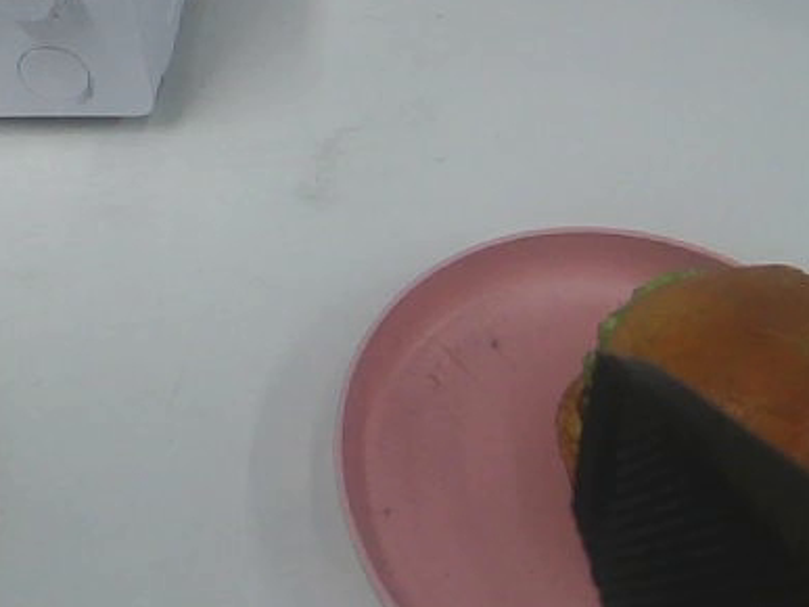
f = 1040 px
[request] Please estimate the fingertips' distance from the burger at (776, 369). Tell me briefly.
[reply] Something like 244 mm.
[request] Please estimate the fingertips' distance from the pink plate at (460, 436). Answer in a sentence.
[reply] I'd put it at 313 mm.
